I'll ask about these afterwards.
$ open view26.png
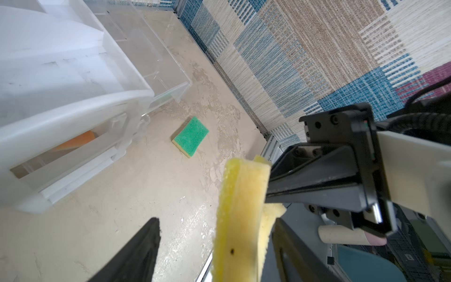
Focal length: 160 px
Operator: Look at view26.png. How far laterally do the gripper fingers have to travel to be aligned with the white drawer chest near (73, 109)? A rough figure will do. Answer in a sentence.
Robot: With respect to the gripper tips, the lateral displacement of the white drawer chest near (73, 109) is 110 millimetres left.
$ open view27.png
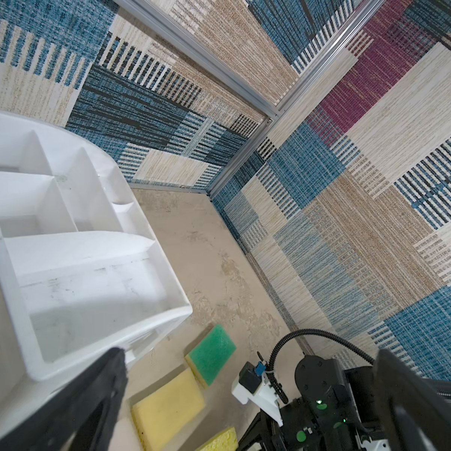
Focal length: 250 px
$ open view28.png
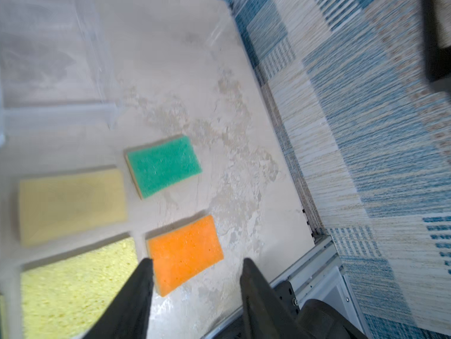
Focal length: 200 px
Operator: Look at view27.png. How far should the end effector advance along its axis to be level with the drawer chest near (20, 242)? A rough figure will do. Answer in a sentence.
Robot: The approach-axis offset between the TCP and the drawer chest near (20, 242) is 90 millimetres.
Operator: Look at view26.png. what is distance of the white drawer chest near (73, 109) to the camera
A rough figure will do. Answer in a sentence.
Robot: From the lens, the white drawer chest near (73, 109) is about 120 millimetres away.
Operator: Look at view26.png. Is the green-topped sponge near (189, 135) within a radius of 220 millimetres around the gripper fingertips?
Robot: no
